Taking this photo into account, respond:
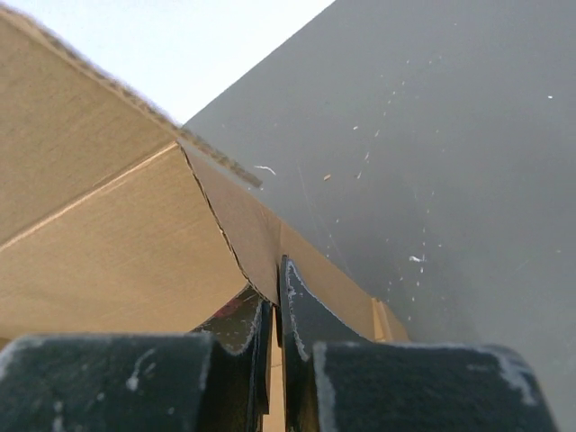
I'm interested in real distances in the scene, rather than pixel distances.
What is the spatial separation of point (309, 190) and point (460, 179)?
0.152 metres

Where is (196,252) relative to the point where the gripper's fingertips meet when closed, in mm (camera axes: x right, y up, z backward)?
(-43, 3, -31)

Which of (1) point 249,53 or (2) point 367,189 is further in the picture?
(1) point 249,53

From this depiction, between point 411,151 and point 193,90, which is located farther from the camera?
point 193,90

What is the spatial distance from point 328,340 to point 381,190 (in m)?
0.282

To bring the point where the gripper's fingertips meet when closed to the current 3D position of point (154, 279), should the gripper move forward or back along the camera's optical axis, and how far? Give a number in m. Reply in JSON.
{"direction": "forward", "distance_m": 0.052}

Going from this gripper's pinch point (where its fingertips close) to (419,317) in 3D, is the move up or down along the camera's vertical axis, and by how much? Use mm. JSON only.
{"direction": "down", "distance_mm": 57}

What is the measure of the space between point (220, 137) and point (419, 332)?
1.243 ft

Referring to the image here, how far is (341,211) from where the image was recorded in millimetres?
353

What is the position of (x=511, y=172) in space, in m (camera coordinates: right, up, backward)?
(0.179, 0.037, -0.279)

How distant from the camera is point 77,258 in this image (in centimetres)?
18.3

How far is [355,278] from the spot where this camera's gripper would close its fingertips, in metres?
0.184

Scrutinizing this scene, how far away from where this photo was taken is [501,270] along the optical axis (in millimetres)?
257

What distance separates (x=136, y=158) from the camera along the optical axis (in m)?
0.128

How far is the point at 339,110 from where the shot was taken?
0.408 m

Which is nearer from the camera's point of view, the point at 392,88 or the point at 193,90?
the point at 392,88

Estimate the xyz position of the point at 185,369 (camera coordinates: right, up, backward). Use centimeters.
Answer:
(-0.9, -1.3, -3.1)

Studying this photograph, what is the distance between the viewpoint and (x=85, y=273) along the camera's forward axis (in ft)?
0.638

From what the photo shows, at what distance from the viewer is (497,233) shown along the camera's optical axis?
0.879 feet

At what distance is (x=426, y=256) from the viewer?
291 millimetres

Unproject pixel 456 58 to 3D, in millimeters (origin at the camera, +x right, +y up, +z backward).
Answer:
(168, 159, -347)

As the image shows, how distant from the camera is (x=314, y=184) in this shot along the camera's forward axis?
386 millimetres

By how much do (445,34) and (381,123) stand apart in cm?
11.6

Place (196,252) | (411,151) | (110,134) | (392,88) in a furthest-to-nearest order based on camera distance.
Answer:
(392,88) → (411,151) → (196,252) → (110,134)

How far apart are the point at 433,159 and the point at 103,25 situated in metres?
0.464

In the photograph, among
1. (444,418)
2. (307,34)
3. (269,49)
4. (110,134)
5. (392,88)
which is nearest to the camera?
(444,418)
